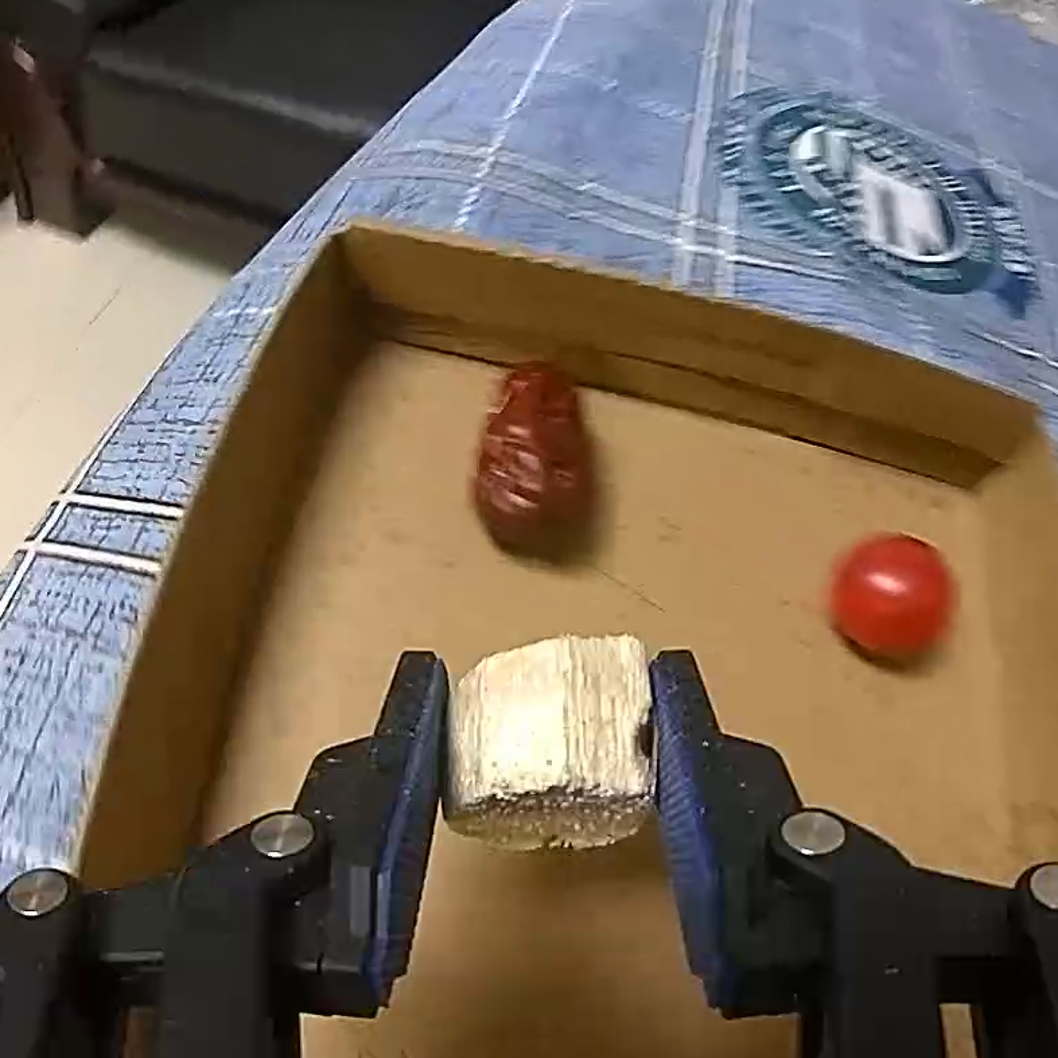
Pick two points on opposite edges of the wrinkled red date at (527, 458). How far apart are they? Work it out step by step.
Actual size: about 2.7 cm
Edge pixels: (477, 449), (598, 471)
Size in pixels = sqrt((598 - 477)^2 + (471 - 449)^2) = 123 px
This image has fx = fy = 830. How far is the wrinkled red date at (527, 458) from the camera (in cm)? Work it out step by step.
Depth = focal length * actual size / size in pixels = 830 * 2.7 / 123 = 18.2 cm
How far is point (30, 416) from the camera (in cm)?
103.4
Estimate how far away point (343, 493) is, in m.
0.190
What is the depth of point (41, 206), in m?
1.193
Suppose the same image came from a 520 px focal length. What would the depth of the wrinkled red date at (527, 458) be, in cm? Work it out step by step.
Depth = focal length * actual size / size in pixels = 520 * 2.7 / 123 = 11.4 cm
